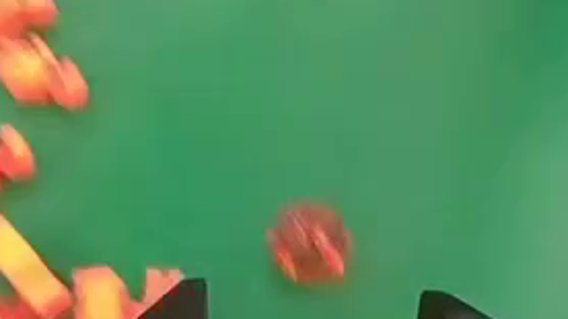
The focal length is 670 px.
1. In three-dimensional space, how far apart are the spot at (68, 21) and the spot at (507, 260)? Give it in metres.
Roughly 0.179 m.
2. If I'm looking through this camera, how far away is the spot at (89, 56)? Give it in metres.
About 0.245 m.
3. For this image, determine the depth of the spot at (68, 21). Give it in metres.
0.254 m, roughly.
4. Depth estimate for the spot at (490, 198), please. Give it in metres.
I'd say 0.215 m.
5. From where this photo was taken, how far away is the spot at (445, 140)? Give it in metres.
I'd estimate 0.226 m.
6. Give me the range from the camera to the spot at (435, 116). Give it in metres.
The camera is 0.232 m from the spot at (435, 116).
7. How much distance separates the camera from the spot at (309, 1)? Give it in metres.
I'd estimate 0.259 m.
